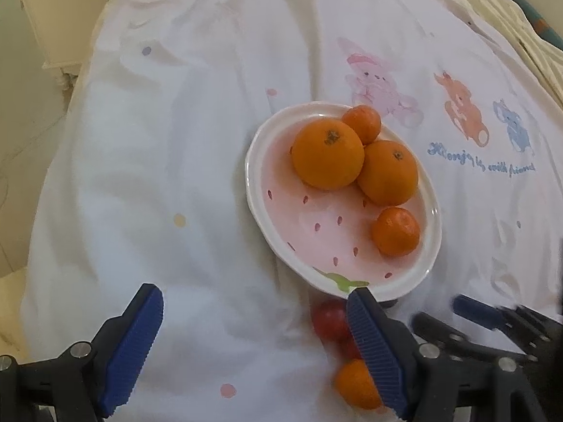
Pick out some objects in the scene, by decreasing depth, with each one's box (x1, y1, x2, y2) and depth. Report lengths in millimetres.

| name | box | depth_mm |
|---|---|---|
| orange fruit | [341, 105, 381, 145] | 256 |
| pink plate | [245, 102, 442, 301] | 252 |
| orange fruit | [357, 140, 419, 206] | 241 |
| orange fruit | [290, 118, 364, 190] | 231 |
| orange fruit | [371, 207, 420, 258] | 231 |
| red fruit | [311, 299, 351, 342] | 204 |
| red fruit | [339, 338, 362, 360] | 203 |
| orange fruit | [333, 360, 383, 410] | 176 |

